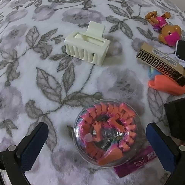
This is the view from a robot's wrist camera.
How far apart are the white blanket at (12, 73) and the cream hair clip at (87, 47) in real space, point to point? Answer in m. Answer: 0.117
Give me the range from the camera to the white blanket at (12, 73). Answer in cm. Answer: 14.0
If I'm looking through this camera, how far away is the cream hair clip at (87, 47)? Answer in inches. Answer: 4.9
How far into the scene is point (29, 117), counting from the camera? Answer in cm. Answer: 12.7
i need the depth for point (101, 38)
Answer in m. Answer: 0.138
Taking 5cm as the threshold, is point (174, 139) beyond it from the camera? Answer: Yep
